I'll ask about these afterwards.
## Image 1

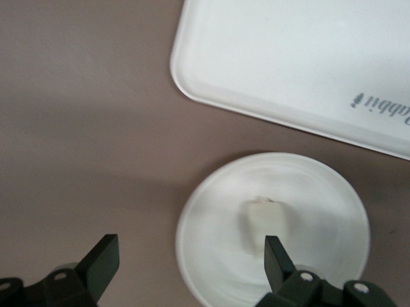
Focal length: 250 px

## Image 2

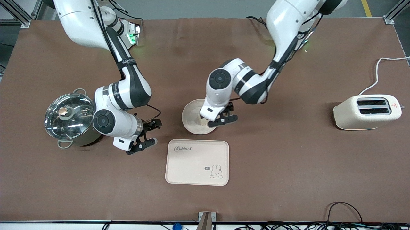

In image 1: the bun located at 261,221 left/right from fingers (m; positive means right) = 0.070
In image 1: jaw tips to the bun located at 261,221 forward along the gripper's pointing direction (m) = 0.107
